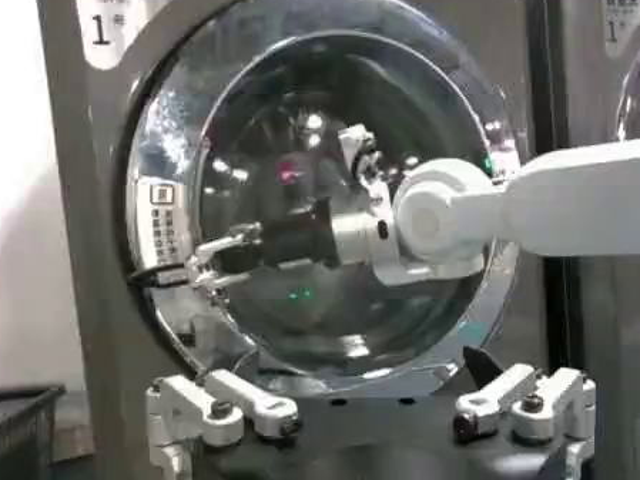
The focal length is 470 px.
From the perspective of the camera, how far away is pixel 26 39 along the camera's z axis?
1.256 meters

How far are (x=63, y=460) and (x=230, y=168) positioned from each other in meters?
1.047

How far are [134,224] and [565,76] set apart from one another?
27.23 inches

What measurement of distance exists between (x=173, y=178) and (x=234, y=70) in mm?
146

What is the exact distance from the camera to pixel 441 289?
67.1cm

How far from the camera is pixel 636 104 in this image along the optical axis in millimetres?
773

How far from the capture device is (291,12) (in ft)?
1.846

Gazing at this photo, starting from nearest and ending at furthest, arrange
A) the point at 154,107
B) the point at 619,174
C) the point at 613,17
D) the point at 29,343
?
1. the point at 619,174
2. the point at 154,107
3. the point at 613,17
4. the point at 29,343

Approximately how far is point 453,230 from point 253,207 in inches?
11.69

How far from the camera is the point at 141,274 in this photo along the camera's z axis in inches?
16.73

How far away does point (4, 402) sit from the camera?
1.142 metres

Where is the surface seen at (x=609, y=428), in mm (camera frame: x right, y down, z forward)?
(494, 321, 773)

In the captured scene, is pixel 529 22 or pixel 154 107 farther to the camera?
pixel 529 22

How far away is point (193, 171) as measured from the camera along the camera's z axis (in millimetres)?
548

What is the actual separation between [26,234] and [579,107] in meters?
1.328

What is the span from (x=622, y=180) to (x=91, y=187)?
513mm

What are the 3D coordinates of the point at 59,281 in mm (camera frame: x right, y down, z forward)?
(-707, 113, 1303)

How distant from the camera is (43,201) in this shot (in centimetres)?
128.5

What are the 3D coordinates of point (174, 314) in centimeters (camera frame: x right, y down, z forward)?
(-16.6, 8.5, 54.5)

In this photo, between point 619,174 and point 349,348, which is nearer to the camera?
point 619,174

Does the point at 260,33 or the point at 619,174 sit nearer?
the point at 619,174

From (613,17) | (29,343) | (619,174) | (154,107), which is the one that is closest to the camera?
(619,174)

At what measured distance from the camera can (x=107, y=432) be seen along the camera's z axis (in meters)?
0.558
